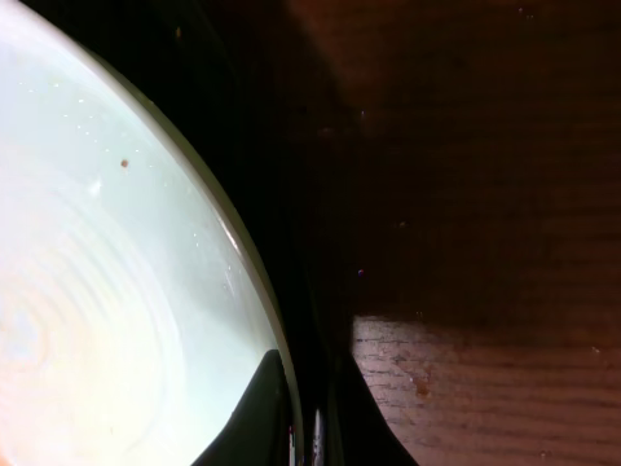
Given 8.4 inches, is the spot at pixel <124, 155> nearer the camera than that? Yes.
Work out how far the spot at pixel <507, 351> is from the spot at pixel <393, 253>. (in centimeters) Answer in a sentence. The direct distance between the spot at pixel <507, 351> and the spot at pixel <393, 253> works out to 3.5 centimeters.
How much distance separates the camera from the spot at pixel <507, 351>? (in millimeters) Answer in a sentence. In this image, the depth of the spot at pixel <507, 351> is roughly 98 millimeters.
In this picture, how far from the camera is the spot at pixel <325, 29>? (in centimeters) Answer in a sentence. The spot at pixel <325, 29> appears at a camera distance of 9.0 centimeters.
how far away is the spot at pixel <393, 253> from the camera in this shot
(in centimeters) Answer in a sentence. The distance from the camera to the spot at pixel <393, 253> is 9.8 centimeters.
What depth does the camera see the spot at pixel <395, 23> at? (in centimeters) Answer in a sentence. The camera is separated from the spot at pixel <395, 23> by 8.7 centimeters.
